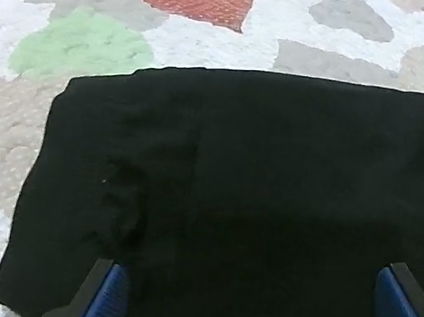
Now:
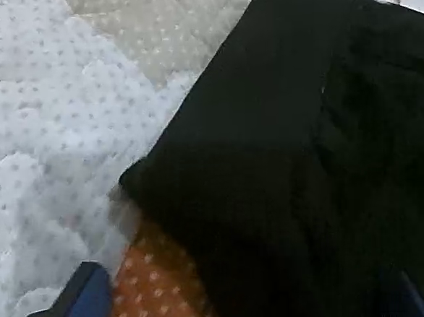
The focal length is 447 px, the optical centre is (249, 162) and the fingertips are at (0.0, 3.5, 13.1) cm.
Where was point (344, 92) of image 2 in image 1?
[115, 177]
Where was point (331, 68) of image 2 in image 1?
[103, 162]
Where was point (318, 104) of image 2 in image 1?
[102, 193]
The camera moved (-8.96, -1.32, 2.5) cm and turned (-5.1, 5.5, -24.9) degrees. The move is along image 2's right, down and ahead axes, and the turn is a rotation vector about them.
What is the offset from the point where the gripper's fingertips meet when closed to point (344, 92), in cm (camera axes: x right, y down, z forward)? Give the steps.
Same point in image 1: (115, 177)
Lens distortion: small
Corrected for the turn = (115, 177) rotated by (5.1, -5.5, 24.9) degrees = (82, 69)
Shift in x = 82 - 344 = -262 px
Pixels from centre = 82 - 249 = -167 px
Depth = (focal length * move right - pixels from centre * move ahead) / shift = (447 * (-8.96) - (-167) * 2.5) / (-262) = (-4005.12 - (-417.5)) / (-262) = -3587.62 / (-262) = 13.7 cm
Right of the camera = (x - centre x) * depth / focal length = (344 - 249) * 13.7 / 447 = 2.9 cm
Down from the camera = (y - centre y) * depth / focal length = (92 - 162) * 13.7 / 447 = -2.1 cm
From the fingertips = (right, down, depth) - fingertips = (2.9, -2.1, 13.7) - (0.0, 3.5, 13.1) = (2.9, -5.6, 0.6) cm
Is that point where the fingertips would close? no
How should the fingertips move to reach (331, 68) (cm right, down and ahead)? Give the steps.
Same point in image 1: (103, 162)
Lens distortion: small
Corrected for the turn = (103, 162) rotated by (5.1, -5.5, 24.9) degrees = (77, 49)
Shift in x = 77 - 331 = -254 px
Pixels from centre = 77 - 249 = -172 px
Depth = (focal length * move right - pixels from centre * move ahead) / shift = (447 * (-8.96) - (-172) * 2.5) / (-254) = (-4005.12 - (-430)) / (-254) = -3575.12 / (-254) = 14.1 cm
Right of the camera ~ 2.7 cm
Down from the camera ~ -3.1 cm
From the fingertips = (right, down, depth) - fingertips = (2.7, -3.1, 14.1) - (0.0, 3.5, 13.1) = (2.7, -6.6, 1.0) cm
Is that point where the fingertips would close? no
